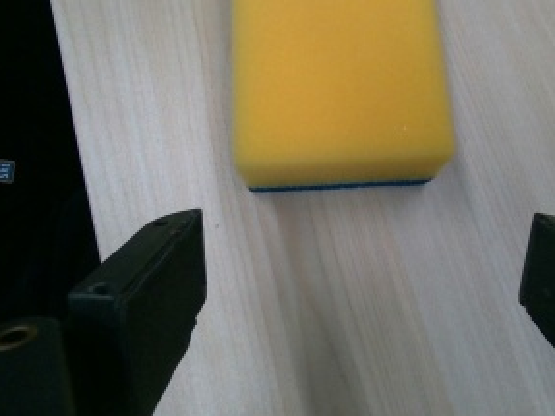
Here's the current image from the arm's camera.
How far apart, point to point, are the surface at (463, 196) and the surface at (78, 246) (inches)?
8.7 in
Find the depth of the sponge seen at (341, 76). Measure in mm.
132 mm
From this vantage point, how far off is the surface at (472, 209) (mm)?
155 mm
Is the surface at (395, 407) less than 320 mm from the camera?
yes
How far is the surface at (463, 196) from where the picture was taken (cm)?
15.6 cm
